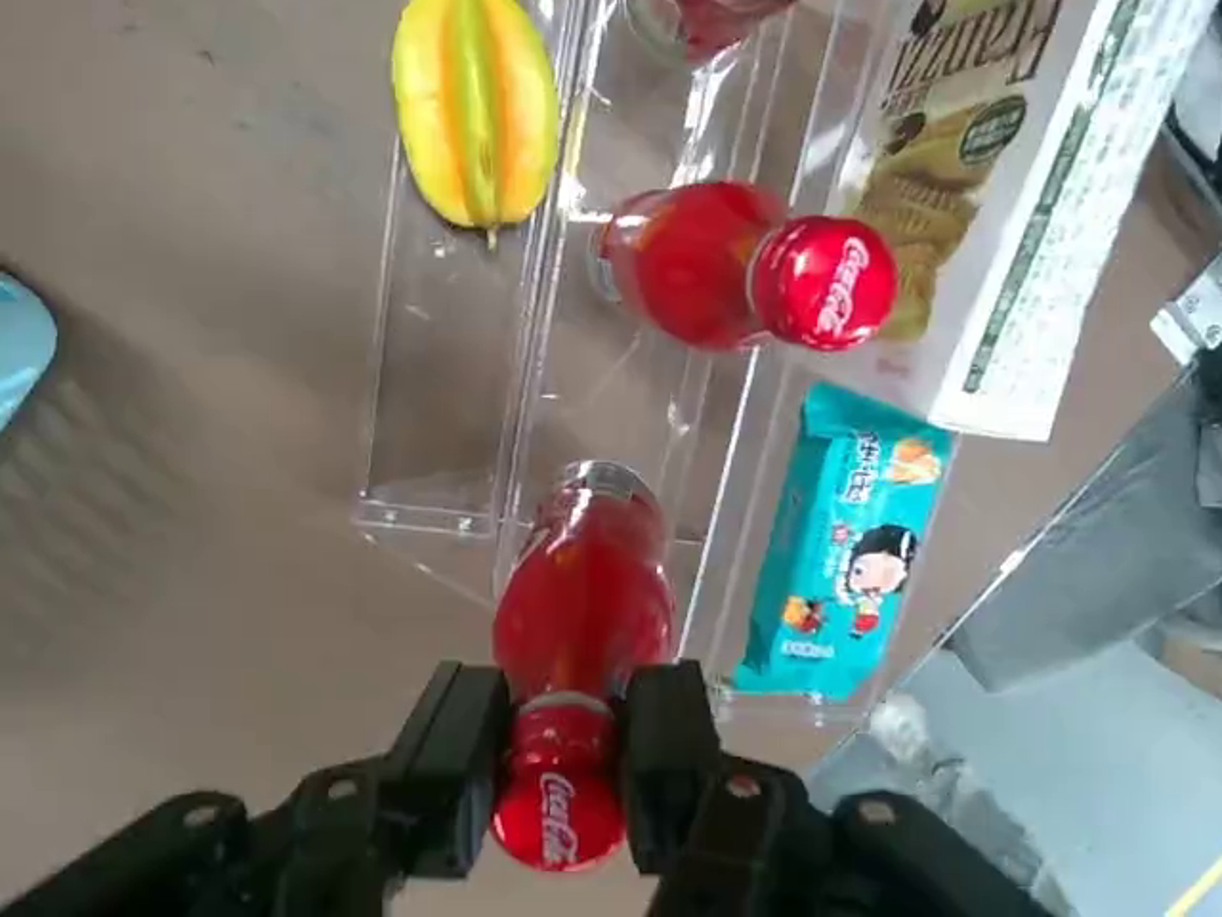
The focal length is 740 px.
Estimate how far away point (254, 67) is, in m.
0.342
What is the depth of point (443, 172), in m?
0.327
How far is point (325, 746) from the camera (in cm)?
45.4
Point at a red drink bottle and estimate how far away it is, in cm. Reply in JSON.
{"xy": [707, 258], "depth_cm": 19.5}
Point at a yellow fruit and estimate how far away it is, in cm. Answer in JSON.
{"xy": [472, 81], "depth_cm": 30.3}
